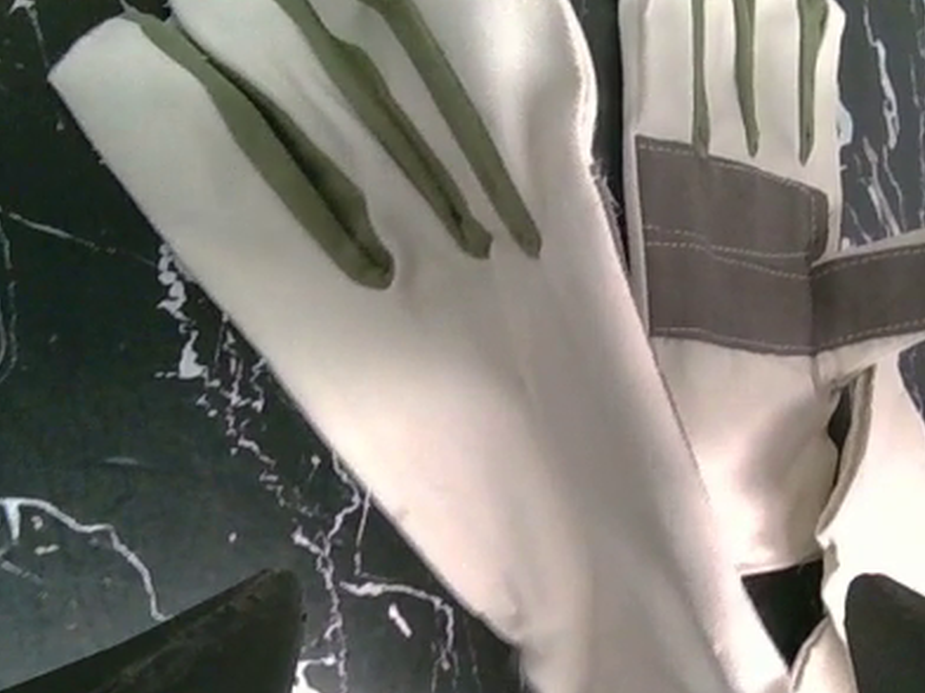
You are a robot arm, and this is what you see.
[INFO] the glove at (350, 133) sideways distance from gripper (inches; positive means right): -2.1
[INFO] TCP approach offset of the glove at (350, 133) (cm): 11.4
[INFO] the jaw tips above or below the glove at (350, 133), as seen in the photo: below
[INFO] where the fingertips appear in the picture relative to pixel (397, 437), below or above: below
